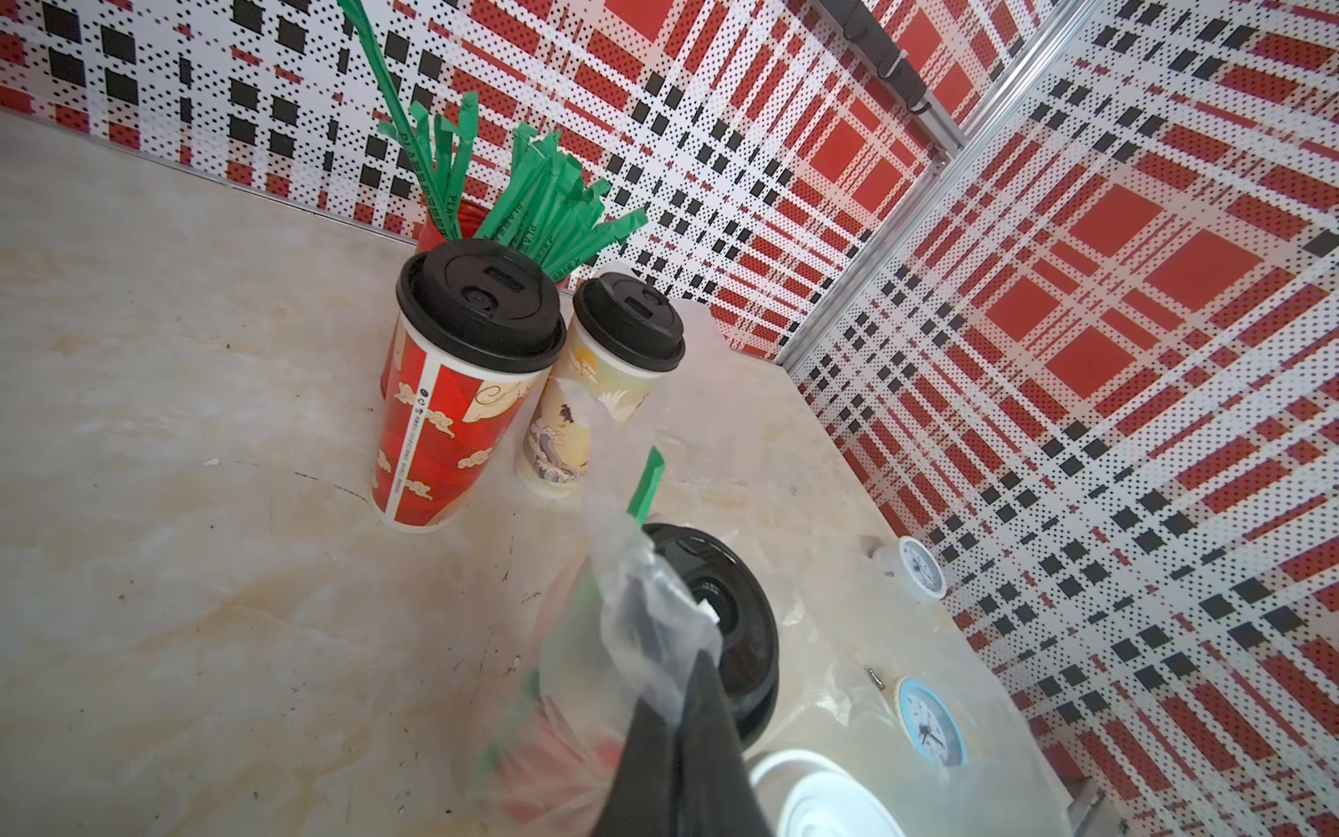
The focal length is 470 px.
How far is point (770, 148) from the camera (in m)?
0.684
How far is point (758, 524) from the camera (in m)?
0.551
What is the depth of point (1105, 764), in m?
0.571
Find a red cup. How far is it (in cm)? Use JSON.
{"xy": [481, 333], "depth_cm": 23.1}
